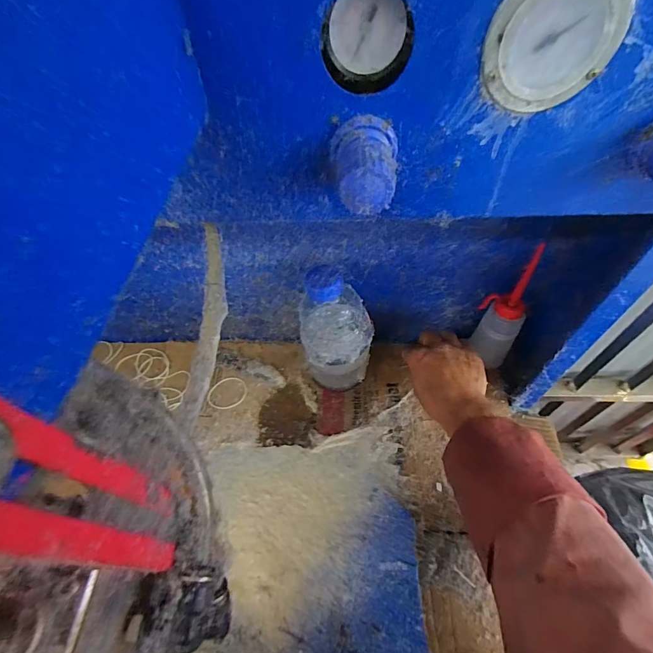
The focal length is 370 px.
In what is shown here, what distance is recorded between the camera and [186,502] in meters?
0.141

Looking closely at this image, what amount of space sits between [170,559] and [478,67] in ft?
0.814

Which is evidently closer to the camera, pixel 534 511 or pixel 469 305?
pixel 534 511

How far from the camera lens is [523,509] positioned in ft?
0.883

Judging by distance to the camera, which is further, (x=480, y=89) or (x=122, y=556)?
(x=480, y=89)

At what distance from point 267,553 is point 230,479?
0.090 m

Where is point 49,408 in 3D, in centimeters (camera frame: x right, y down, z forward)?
(-6.4, 1.9, 8.7)

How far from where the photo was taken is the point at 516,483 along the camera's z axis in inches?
11.09

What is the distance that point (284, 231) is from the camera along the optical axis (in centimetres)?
39.0

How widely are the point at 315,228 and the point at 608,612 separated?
0.363 m

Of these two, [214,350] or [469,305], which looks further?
[469,305]

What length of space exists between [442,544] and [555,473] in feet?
0.522

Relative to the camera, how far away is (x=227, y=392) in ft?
1.653

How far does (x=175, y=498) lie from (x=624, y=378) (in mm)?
833

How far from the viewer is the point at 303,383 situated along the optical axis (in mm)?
505

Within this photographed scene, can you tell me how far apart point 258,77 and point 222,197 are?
0.074m

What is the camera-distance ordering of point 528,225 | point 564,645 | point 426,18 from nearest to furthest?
point 426,18, point 564,645, point 528,225

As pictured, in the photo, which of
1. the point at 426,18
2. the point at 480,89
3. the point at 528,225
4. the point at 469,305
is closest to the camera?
the point at 426,18

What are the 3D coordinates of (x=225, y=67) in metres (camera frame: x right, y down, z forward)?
(-0.048, -0.122, 0.176)

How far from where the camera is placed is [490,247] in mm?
394

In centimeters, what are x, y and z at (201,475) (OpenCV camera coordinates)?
(-4.9, 5.9, 14.5)

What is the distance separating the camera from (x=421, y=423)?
0.465 m

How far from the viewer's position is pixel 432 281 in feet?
1.444
